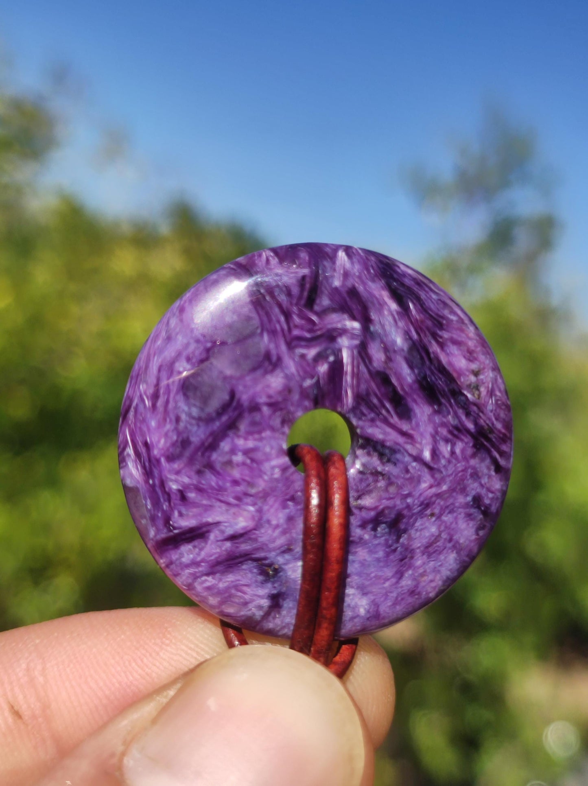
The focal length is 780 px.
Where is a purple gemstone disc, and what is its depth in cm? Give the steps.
Location: (285, 375)
Edge pixels: (122, 460), (508, 406)
Apparent span = √((508 − 122)² + (460 − 406)²) = 390 px
Physical span ≈ 3.5 cm
Distance = focal length × physical span ÷ apparent span = 780 × 3.5 ÷ 390 = 7.0 cm
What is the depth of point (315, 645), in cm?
7.0
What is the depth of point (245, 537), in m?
0.070
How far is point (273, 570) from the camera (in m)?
0.070
